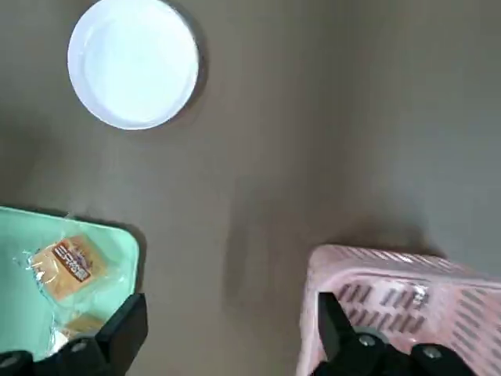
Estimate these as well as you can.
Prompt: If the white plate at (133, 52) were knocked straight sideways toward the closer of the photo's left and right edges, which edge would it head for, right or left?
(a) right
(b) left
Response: b

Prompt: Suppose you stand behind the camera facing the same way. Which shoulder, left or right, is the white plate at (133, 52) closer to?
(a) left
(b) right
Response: a

